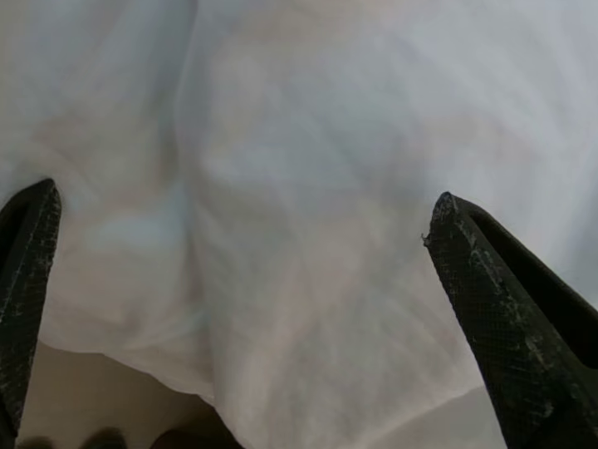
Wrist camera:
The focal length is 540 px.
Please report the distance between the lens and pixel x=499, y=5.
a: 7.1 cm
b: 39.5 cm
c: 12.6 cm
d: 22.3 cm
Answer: c
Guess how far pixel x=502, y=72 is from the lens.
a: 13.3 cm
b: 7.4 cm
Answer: a
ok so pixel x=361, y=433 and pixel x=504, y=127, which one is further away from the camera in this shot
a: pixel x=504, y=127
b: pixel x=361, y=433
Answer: b
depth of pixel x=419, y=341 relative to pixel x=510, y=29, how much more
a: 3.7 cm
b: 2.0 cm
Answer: a
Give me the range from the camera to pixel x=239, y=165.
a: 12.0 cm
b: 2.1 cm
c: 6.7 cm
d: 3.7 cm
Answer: a
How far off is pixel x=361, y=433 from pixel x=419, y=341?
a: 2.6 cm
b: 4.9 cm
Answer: b
